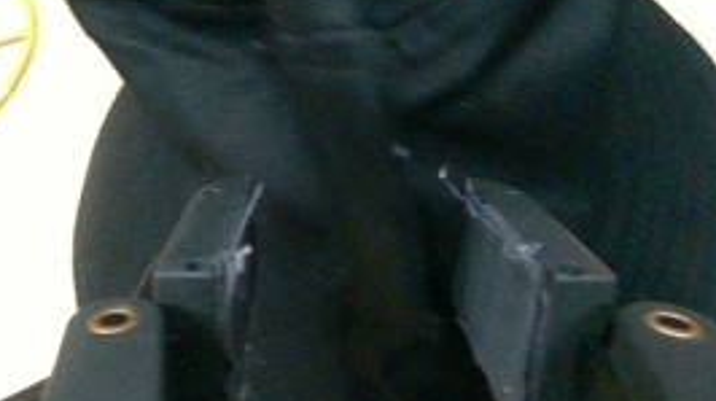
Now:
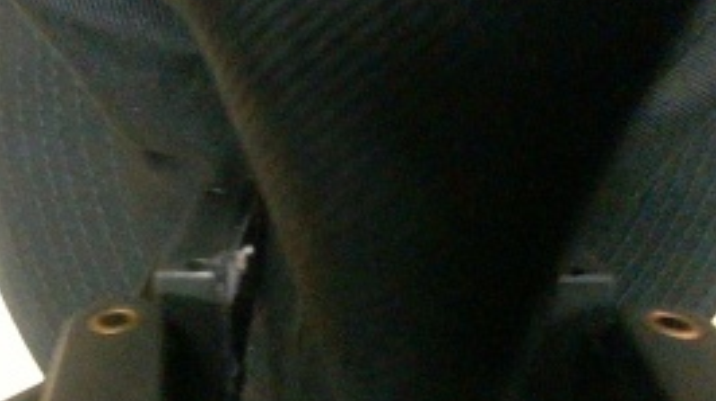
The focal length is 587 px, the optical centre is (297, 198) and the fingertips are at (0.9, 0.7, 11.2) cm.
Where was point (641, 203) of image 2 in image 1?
[640, 203]
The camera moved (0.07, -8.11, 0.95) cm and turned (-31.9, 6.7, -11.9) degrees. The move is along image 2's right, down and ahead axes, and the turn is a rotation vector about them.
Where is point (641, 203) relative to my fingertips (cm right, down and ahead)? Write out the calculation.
In image 1: (640, 203)
Lens distortion: small
With the camera's turn undone = (640, 203) rotated by (31.9, -6.7, 11.9) degrees = (616, -71)
Shift in y = -71 - 203 = -274 px
Pixels from centre = -71 - 198 = -269 px
Depth = (focal length * move down - pixels from centre * move ahead) / shift = (587 * (-8.11) - (-269) * 0.95) / (-274) = (-4760.57 - (-255.55)) / (-274) = -4505.02 / (-274) = 16.4 cm
Right of the camera = (x - centre x) * depth / focal length = (641 - 297) * 16.4 / 587 = 9.6 cm
Down from the camera = (y - centre y) * depth / focal length = (203 - 198) * 16.4 / 587 = 0.1 cm
Offset = (right, down, depth) - fingertips = (9.6, 0.1, 16.4) - (0.9, 0.7, 11.2) = (8.7, -0.6, 5.2) cm
Between the fingers? no
